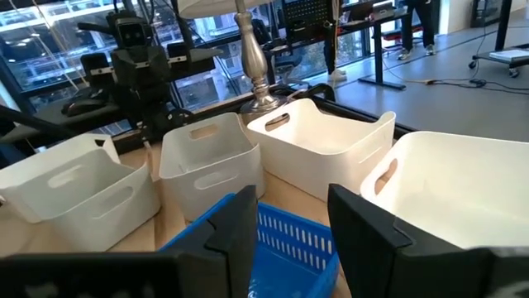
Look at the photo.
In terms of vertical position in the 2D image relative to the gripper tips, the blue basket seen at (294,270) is further down.
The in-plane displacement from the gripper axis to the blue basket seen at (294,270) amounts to 1.5 cm to the right and 15.7 cm down.
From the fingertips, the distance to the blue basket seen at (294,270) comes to 19.6 cm.
